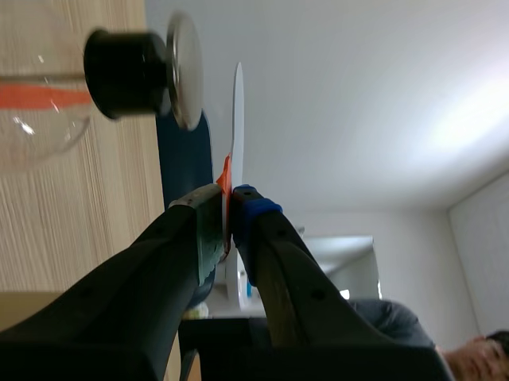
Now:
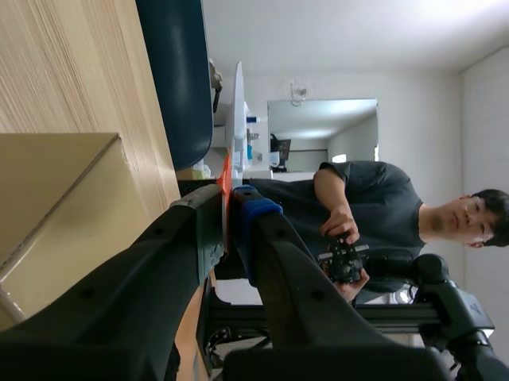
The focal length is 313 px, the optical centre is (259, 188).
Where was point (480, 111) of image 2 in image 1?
[474, 247]
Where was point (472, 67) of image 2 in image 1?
[455, 207]
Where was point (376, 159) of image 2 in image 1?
[380, 296]
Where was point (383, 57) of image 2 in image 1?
[373, 199]
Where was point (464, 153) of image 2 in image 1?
[470, 289]
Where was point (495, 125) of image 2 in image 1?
[491, 260]
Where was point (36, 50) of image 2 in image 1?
[84, 215]
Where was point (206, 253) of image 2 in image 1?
on the gripper
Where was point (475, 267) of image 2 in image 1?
out of view
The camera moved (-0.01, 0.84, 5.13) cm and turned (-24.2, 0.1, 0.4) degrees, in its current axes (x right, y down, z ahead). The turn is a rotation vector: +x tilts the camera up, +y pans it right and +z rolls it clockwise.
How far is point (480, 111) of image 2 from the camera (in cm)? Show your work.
Match in image 1: (474, 247)
Lens distortion: small
With the camera's turn undone = (474, 247) rotated by (24.2, -0.1, -0.4) degrees = (476, 111)
Shift in x = 476 − 480 = -4 px, too small to triangulate
Estimated depth ≈ 226.6 cm
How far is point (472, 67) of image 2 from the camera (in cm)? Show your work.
Match in image 1: (455, 207)
Lens distortion: small
With the camera's turn undone = (455, 207) rotated by (24.2, -0.1, -0.4) degrees = (467, 68)
Shift in x = 467 − 472 = -5 px, too small to triangulate
Estimated depth ≈ 234.5 cm
